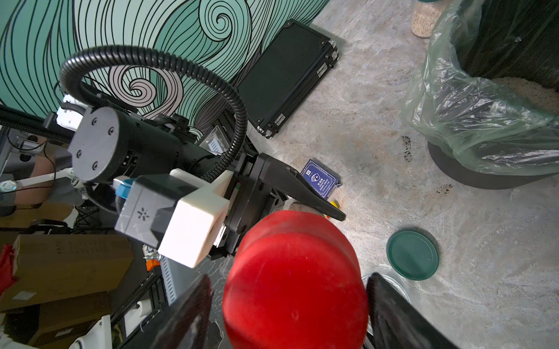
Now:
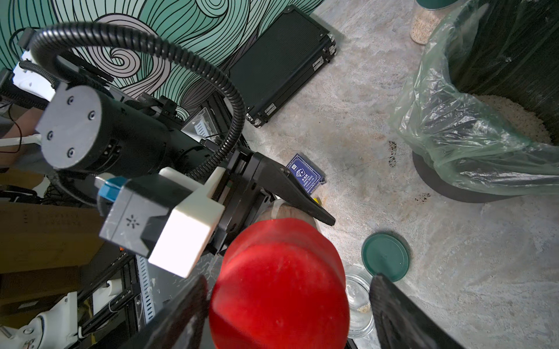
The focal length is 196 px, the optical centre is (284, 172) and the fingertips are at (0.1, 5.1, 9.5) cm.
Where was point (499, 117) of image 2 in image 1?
[517, 96]
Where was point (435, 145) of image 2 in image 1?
[452, 132]
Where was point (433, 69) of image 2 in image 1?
[442, 59]
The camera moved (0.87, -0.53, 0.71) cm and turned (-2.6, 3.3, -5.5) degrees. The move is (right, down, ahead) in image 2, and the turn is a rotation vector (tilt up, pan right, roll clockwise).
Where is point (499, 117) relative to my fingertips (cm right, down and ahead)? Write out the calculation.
Match in image 1: (517, 96)
Lens distortion: small
Corrected for the turn = (517, 96) rotated by (2.6, -3.3, 5.5) degrees = (501, 112)
Shift in y = 112 - 117 = -5 px, too small to triangulate
Depth ≈ 16.5 cm
Right of the camera ≈ 18.1 cm
Down from the camera ≈ -4.3 cm
From the fingertips = (right, down, depth) - fingertips = (18.1, -4.3, 16.5) - (0.1, 5.1, 9.5) = (18.0, -9.4, 7.0) cm
Between the fingers? no
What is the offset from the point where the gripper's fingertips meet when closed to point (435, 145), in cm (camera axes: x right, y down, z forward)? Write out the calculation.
Match in image 1: (452, 132)
Lens distortion: small
Corrected for the turn = (452, 132) rotated by (2.6, -3.3, 5.5) degrees = (438, 140)
Shift in y = 140 - 145 = -5 px, too small to triangulate
Depth ≈ 20.4 cm
Right of the camera ≈ 15.7 cm
Down from the camera ≈ -2.6 cm
From the fingertips = (right, down, depth) - fingertips = (15.7, -2.6, 20.4) - (0.1, 5.1, 9.5) = (15.6, -7.7, 10.9) cm
Between the fingers? no
